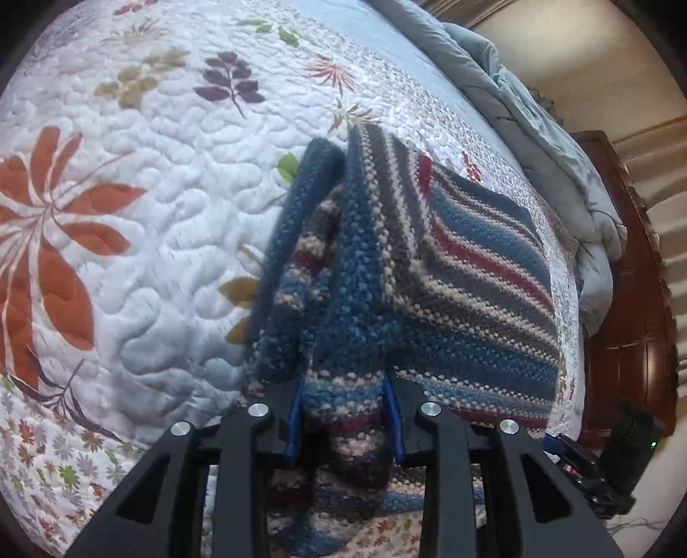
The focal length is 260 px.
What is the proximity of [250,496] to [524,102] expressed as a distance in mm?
1101

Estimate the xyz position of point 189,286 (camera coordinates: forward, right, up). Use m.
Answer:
(0.115, -0.076, 0.003)

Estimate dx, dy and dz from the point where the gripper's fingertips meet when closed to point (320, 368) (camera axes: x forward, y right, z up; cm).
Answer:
(-4.1, -0.8, 0.8)

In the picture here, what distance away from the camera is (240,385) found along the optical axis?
0.395ft

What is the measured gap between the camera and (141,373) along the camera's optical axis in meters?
0.092

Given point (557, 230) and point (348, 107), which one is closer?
point (348, 107)

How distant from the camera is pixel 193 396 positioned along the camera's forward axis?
106 mm

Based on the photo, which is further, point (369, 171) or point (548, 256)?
point (548, 256)

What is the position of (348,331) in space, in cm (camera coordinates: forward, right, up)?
(9.1, 0.2, -1.4)

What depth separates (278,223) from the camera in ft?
0.490

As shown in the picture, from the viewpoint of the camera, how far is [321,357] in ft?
0.297

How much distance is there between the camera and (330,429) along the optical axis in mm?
84

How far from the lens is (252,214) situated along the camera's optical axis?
0.475 feet

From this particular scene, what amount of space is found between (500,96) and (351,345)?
935 millimetres

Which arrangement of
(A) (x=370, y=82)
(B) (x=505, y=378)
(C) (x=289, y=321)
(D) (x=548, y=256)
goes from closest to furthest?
(C) (x=289, y=321), (B) (x=505, y=378), (A) (x=370, y=82), (D) (x=548, y=256)

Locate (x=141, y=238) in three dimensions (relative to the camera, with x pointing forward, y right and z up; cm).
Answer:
(10.2, -10.2, 2.7)

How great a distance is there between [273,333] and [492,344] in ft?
0.385

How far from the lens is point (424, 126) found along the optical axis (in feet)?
1.063

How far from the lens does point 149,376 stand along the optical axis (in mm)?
94

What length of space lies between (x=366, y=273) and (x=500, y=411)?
0.116m

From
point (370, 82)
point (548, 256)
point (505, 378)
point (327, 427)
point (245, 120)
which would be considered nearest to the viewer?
point (327, 427)

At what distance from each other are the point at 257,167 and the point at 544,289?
0.232m

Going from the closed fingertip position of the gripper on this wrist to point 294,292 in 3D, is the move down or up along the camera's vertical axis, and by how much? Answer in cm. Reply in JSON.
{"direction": "up", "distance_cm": 3.5}

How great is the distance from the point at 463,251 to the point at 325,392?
0.394ft

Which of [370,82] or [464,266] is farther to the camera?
[370,82]

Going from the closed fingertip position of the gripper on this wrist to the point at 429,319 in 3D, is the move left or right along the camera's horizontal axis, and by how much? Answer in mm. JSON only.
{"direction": "right", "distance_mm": 42}

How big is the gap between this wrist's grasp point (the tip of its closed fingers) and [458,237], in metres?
0.105
